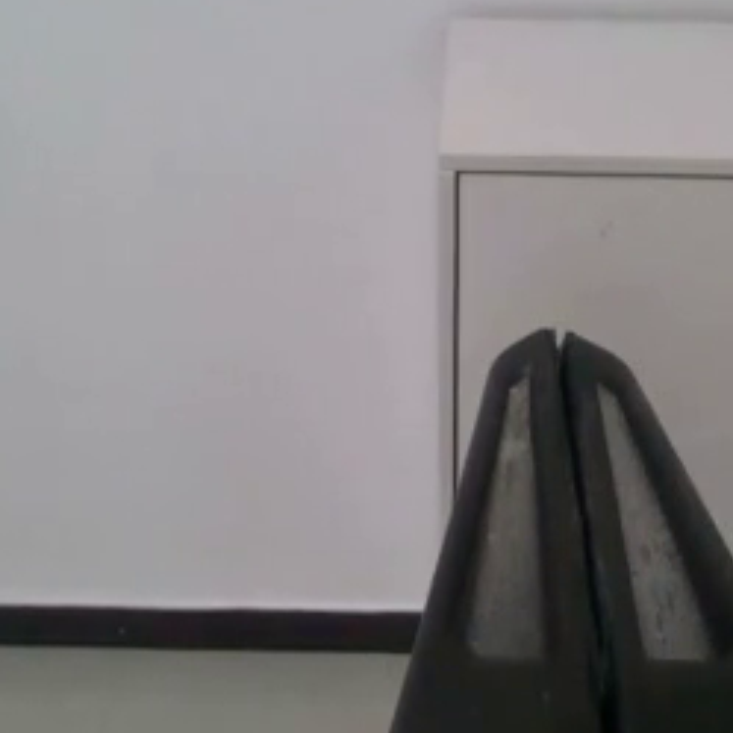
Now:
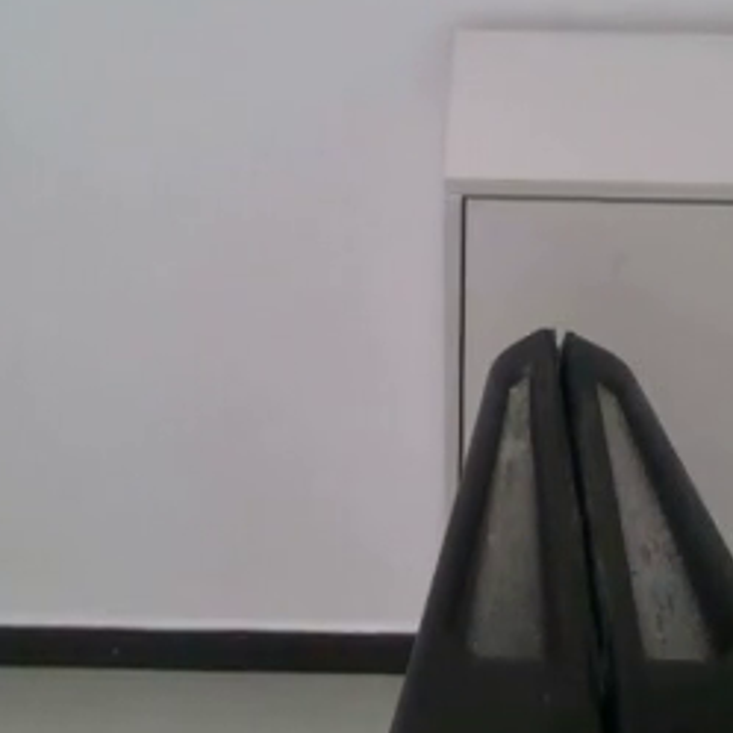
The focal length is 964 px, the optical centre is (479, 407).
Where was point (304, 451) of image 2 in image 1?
[304, 432]
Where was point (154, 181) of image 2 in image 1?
[158, 166]
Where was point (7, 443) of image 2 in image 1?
[14, 424]
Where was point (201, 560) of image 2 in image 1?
[204, 540]
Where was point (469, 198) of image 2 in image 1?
[462, 174]
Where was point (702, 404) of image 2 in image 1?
[686, 374]
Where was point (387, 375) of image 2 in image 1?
[384, 356]
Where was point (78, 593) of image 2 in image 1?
[83, 573]
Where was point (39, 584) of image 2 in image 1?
[45, 564]
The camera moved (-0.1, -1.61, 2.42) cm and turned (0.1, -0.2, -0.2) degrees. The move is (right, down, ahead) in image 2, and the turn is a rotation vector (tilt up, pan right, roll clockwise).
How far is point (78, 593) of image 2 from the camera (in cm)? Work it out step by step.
Match in image 1: (83, 573)
Lens distortion: small
Without the rotation = (83, 573) rotated by (-0.1, 0.2, 0.2) degrees = (86, 573)
Disparity in y = 573 - 593 = -20 px
Pixels from centre = 573 - 407 = 166 px
Depth = (focal length * move down - pixels from centre * move ahead) / disparity = (964 * (-1.61) - 166 * 2.42) / (-20) = (-1552.04 - 401.72) / (-20) = -1953.76 / (-20) = 97.7 cm
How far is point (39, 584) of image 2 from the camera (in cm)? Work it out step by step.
Match in image 1: (45, 564)
Lens distortion: small
Without the rotation = (45, 564) rotated by (-0.1, 0.2, 0.2) degrees = (48, 564)
Disparity in y = 564 - 584 = -20 px
Pixels from centre = 564 - 407 = 157 px
Depth = (focal length * move down - pixels from centre * move ahead) / disparity = (964 * (-1.61) - 157 * 2.42) / (-20) = (-1552.04 - 379.94) / (-20) = -1931.98 / (-20) = 96.6 cm
